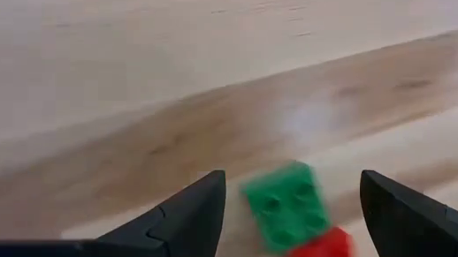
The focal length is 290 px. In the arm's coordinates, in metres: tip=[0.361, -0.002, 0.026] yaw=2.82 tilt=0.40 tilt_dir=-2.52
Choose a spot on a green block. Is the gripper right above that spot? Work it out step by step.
Green block: pixel (284, 200)
Going straight down, the gripper lands at: (286, 178)
Offset right in the picture: about 0.000 m
Offset up in the picture: about -0.009 m
Picture right, in the arm's axes = (cos(yaw), sin(yaw)) = (cos(2.82), sin(2.82)) = (-0.949, 0.316)
Picture up, in the arm's axes = (-sin(yaw), cos(yaw)) = (-0.316, -0.949)
Move = offset right * picture right + offset up * picture up = 0.000 * (-0.949, 0.316) + (-0.009) * (-0.316, -0.949) = (0.003, 0.009) m
Goal = tip + move = (0.361, -0.002) + (0.003, 0.009) = (0.364, 0.007) m
Distance to move = sqrt(0.003^2 + 0.009^2) = 0.009 m
Lined up (within 0.02 m)? 0.009 < 0.02, so yes
